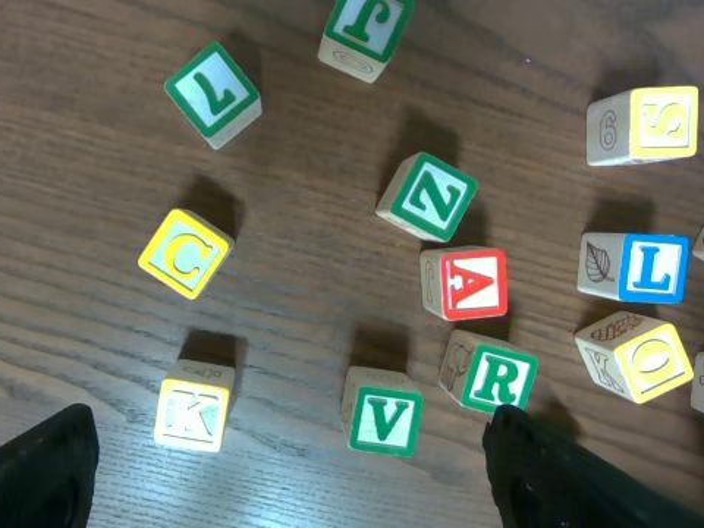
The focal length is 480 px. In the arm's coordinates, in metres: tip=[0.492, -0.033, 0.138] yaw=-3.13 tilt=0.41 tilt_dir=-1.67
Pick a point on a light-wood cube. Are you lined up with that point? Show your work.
Light-wood cube: at (638, 364)
Where the gripper would land: (271, 317)
Gap right in the image ≈ 0.165 m
Gap up in the image ≈ -0.016 m
Image right, in the arm's axes = (cos(yaw), sin(yaw)) = (cos(-3.13), sin(-3.13)) = (-1.000, -0.012)
Image up, in the arm's axes = (-sin(yaw), cos(yaw)) = (0.012, -1.000)
Move = gap right × image right + gap up × image up = 0.165 × (-1.000, -0.012) + (-0.016) × (0.012, -1.000) = (-0.165, 0.014) m
New position = tip + move = (0.492, -0.033) + (-0.165, 0.014) = (0.327, -0.019) m
Distance to move = √((-0.165)² + 0.014²) = 0.166 m
Lined up (within 0.02 m)? 0.166 ≥ 0.02, so no
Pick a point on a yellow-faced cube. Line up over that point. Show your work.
Yellow-faced cube: at (188, 248)
Where the gripper would land: (271, 317)
Gap right in the image ≈ -0.037 m
Gap up in the image ≈ 0.034 m
Image right, in the arm's axes = (cos(yaw), sin(yaw)) = (cos(-3.13), sin(-3.13)) = (-1.000, -0.012)
Image up, in the arm's axes = (-sin(yaw), cos(yaw)) = (0.012, -1.000)
Move = gap right × image right + gap up × image up = -0.037 × (-1.000, -0.012) + 0.034 × (0.012, -1.000) = (0.037, -0.034) m
New position = tip + move = (0.492, -0.033) + (0.037, -0.034) = (0.529, -0.067) m
Distance to move = √(0.037² + (-0.034)²) = 0.050 m
Lined up to begin with (within 0.02 m)? 0.050 ≥ 0.02, so no
